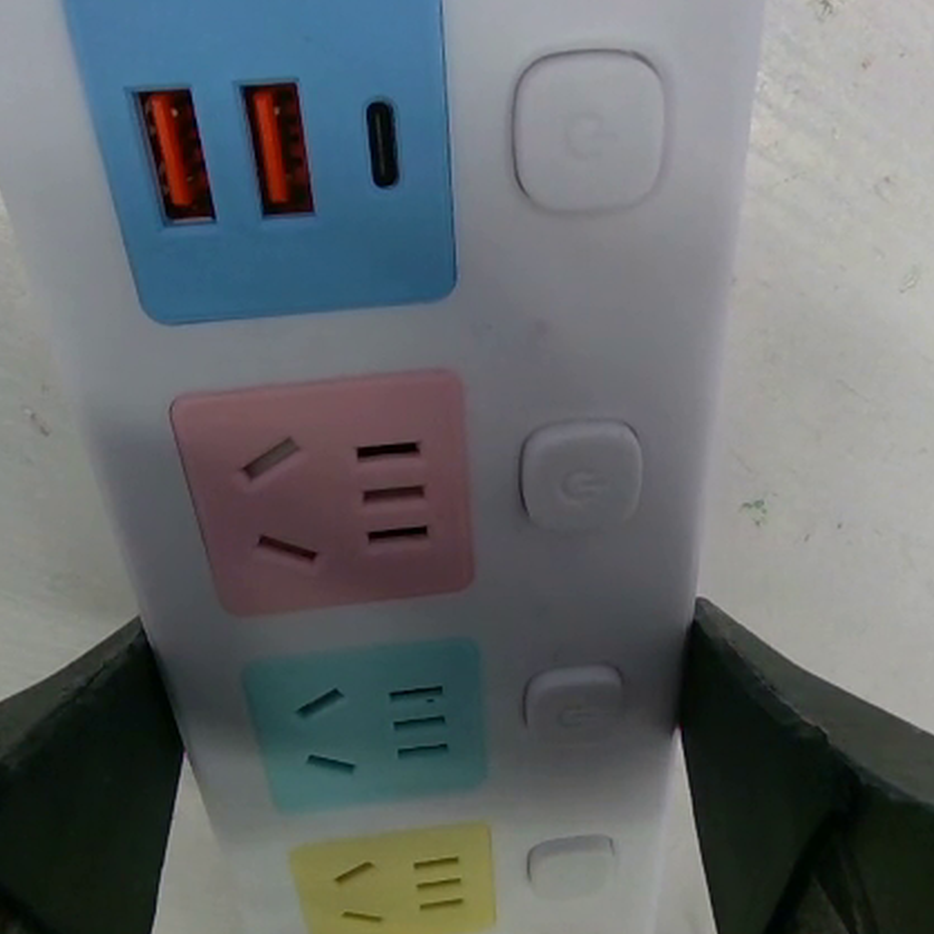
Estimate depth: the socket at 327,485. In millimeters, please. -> 105 mm
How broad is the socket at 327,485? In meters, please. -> 0.03 m
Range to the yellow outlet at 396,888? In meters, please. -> 0.15 m
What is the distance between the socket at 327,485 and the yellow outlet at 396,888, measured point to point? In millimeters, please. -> 84 mm
